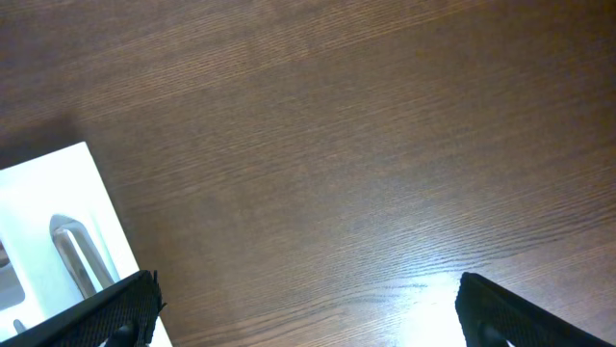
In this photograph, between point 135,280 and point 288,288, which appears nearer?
point 135,280

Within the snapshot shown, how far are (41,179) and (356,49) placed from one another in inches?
12.52

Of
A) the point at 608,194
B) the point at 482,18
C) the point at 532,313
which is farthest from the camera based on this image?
the point at 608,194

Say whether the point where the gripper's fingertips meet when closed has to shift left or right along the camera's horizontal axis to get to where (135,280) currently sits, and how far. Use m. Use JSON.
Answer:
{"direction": "left", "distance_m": 0.046}

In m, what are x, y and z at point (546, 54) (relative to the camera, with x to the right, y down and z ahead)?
(0.265, -0.130, 0.340)

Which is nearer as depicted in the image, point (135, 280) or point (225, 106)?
point (135, 280)

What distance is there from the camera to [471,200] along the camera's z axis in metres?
0.342

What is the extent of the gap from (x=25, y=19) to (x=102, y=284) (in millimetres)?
268

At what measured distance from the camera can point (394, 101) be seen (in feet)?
1.081

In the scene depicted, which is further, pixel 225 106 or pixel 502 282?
pixel 502 282

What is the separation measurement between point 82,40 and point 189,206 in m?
0.192

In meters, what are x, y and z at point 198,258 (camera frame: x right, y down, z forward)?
(-0.110, 0.089, 0.322)

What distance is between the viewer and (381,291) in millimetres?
339

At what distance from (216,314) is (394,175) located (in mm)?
238

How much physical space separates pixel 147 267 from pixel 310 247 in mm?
168

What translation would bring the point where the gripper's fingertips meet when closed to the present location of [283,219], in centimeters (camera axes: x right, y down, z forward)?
(-2.2, 1.4, 23.2)

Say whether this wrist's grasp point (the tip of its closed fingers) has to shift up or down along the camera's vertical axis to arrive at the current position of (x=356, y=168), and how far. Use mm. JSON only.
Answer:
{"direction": "up", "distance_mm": 39}

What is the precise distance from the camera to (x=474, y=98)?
0.336 meters

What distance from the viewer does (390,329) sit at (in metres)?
0.342

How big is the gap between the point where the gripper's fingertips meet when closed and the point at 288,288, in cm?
25.3

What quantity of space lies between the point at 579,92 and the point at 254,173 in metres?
0.371

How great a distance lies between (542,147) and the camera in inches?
13.60

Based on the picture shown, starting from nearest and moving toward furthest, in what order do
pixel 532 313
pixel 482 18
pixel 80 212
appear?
pixel 532 313, pixel 80 212, pixel 482 18

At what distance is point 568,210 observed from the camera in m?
0.352

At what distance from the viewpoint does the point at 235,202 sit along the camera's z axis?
0.322 m

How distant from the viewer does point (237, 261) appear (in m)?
0.325

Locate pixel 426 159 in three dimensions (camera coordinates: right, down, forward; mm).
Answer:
(131, -14, 335)
